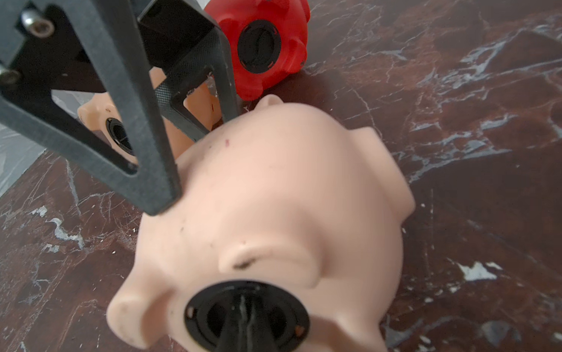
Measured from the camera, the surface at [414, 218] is 16.0 cm away.
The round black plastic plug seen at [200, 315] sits 8.7 cm from the camera.
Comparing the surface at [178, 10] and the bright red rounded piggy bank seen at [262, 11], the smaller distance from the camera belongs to the surface at [178, 10].
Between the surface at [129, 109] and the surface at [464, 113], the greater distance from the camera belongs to the surface at [464, 113].
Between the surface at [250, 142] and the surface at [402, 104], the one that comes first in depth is the surface at [250, 142].
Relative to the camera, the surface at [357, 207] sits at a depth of 8.6 cm.
